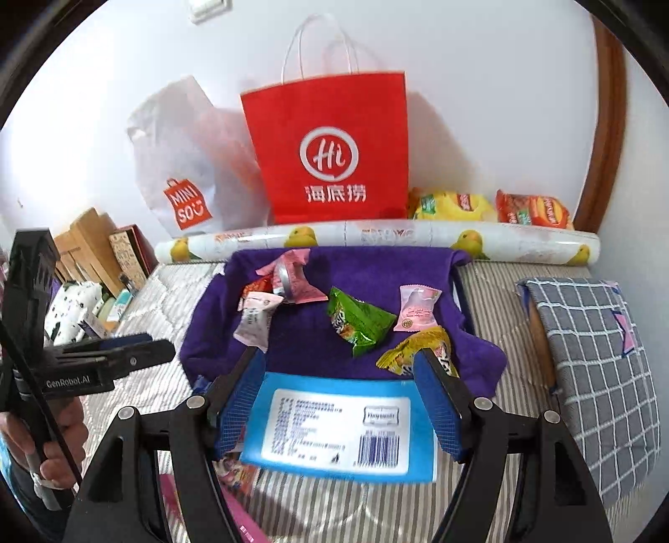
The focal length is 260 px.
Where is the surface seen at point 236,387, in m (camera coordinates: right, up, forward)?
(-0.037, -0.037, 0.081)

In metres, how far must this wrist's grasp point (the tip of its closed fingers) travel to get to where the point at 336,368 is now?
0.153

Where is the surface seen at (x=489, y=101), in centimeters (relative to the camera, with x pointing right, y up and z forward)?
(27.2, 33.2, 31.9)

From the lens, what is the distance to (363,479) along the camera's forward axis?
0.487ft

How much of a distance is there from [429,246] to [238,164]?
1.102 ft

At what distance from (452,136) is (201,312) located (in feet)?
1.663

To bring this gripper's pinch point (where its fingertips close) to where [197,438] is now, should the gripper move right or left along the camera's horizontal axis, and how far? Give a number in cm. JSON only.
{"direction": "left", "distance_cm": 4.2}

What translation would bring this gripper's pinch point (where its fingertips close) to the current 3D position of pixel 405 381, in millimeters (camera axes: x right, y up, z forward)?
(53, -45, 71)

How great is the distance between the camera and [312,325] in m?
0.317

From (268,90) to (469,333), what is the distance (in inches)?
15.67

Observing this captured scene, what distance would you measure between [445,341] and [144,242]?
895 mm

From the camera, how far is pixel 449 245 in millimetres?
343

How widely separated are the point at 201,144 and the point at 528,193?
2.072 feet

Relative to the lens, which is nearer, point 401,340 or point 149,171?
point 401,340

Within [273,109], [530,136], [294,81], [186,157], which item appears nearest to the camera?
[294,81]

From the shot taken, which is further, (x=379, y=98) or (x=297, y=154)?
(x=297, y=154)

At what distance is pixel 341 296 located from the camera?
0.262m

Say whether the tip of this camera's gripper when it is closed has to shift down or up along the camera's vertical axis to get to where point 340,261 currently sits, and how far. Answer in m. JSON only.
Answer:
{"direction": "up", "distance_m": 0.069}

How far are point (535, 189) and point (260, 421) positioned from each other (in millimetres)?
632

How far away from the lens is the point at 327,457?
0.529 feet

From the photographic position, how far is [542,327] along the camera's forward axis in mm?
247

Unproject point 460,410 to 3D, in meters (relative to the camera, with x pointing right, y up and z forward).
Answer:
(0.039, -0.041, 0.069)

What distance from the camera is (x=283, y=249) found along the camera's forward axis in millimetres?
382

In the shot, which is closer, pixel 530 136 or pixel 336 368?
pixel 336 368

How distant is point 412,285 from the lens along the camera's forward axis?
34.0 cm

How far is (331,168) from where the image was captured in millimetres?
347

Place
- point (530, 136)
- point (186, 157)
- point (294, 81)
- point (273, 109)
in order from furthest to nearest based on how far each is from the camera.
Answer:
1. point (530, 136)
2. point (186, 157)
3. point (273, 109)
4. point (294, 81)
